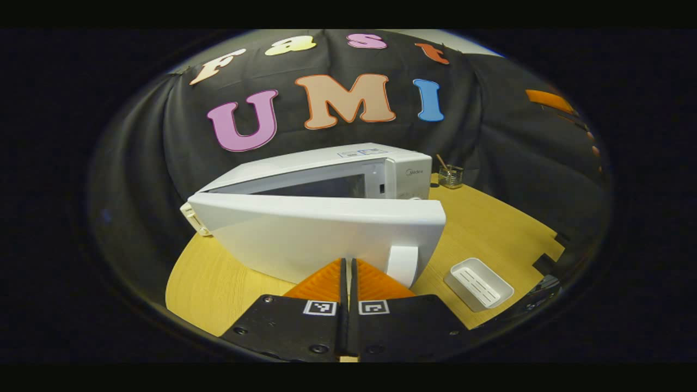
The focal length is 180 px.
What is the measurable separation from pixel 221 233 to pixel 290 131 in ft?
1.613

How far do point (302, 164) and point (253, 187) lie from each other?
86mm

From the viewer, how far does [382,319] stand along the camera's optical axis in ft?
0.192

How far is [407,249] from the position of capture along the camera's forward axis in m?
0.124

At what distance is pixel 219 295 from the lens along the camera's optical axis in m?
0.245

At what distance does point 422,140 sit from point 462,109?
32.1 cm

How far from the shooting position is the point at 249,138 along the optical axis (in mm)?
531

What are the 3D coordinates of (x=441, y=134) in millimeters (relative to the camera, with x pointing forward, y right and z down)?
(675, 433, -346)

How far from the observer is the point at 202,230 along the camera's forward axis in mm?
422

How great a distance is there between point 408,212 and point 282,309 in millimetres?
102

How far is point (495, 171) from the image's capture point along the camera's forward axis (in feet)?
2.251

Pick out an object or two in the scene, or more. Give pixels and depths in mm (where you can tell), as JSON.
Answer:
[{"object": "white microwave", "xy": [403, 169], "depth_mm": 255}, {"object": "door handle", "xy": [402, 264], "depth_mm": 117}, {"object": "wooden table", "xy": [218, 277], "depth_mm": 297}, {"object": "white slotted tray", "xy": [478, 283], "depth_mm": 218}, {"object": "white toaster", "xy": [190, 216]}, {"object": "small glass jar", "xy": [450, 175]}]

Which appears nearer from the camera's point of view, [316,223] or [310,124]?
[316,223]

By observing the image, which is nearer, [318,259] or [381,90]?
[318,259]

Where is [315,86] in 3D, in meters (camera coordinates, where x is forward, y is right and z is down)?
(0.489, -0.118, -0.455)

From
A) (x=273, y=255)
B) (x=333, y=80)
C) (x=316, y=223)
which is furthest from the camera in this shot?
(x=333, y=80)

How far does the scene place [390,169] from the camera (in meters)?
0.263

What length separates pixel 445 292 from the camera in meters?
0.228
